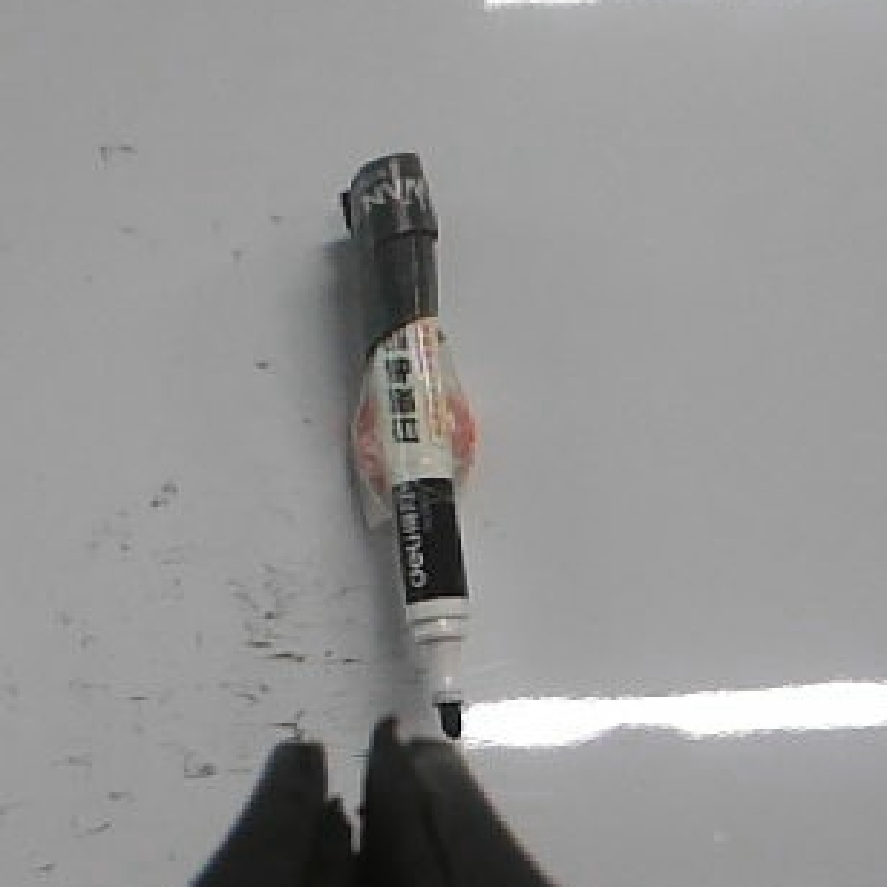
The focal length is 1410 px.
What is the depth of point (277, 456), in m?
0.348
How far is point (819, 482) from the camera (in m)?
0.346
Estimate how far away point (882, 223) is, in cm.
35.9
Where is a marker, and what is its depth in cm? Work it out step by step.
Location: (416, 433)
Opposite edges: (398, 153), (428, 682)
Span in the image = √((428 − 398)² + (682 − 153)²) = 530 px
True span ≈ 12.2 cm
Distance from the camera = focal length × true span ÷ span in the image = 1410 × 12.2 ÷ 530 = 32.5 cm
